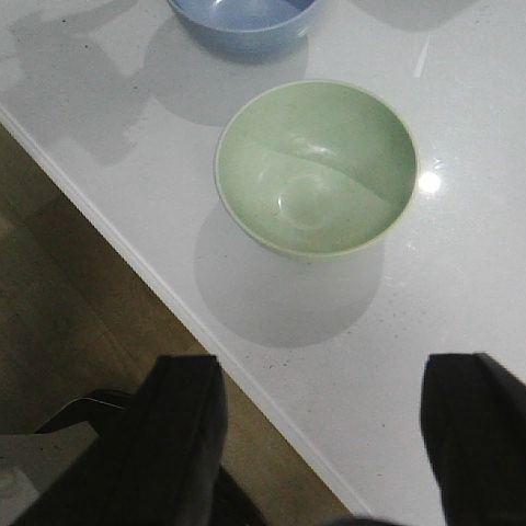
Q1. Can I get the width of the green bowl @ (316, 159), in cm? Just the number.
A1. 12.3

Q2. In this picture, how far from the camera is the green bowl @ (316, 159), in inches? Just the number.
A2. 15.7

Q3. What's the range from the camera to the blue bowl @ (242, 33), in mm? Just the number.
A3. 395

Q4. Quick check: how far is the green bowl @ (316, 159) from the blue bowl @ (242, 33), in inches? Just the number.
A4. 4.1

